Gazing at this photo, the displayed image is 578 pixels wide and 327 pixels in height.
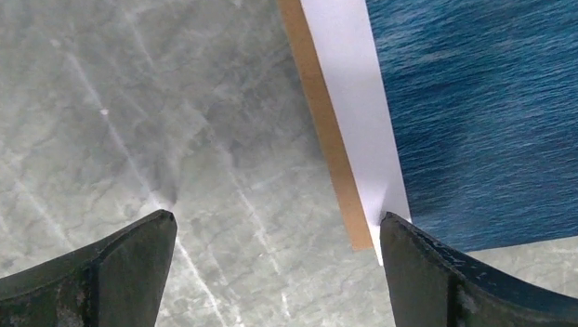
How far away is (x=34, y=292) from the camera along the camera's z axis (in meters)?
0.07

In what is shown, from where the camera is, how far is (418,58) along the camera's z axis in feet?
0.39

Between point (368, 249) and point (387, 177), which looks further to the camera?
point (368, 249)

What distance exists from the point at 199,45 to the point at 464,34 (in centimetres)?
7.7

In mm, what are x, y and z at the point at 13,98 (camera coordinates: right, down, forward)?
(-95, -22, 138)

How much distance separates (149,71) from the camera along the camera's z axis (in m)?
0.13

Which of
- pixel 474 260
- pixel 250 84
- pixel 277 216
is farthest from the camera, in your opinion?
pixel 277 216

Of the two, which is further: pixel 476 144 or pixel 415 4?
pixel 476 144

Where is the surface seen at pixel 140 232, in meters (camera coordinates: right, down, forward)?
(-0.043, 0.020, 0.117)

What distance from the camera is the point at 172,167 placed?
150 mm

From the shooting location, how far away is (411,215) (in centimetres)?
15.5

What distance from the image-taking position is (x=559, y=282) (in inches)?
6.74

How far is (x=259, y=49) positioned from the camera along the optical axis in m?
0.12

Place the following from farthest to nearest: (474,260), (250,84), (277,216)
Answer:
(277,216)
(250,84)
(474,260)

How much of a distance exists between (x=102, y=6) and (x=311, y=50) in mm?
62

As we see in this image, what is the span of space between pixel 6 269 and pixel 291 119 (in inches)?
6.55

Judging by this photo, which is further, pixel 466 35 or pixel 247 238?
pixel 247 238

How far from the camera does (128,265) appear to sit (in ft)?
0.35

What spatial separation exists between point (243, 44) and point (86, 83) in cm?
5.5

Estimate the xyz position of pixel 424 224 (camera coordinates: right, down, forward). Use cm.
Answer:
(5.3, 2.4, 15.7)

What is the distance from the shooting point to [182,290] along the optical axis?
193 mm

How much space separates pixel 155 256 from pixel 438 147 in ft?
0.33

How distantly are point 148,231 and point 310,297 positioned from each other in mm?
95
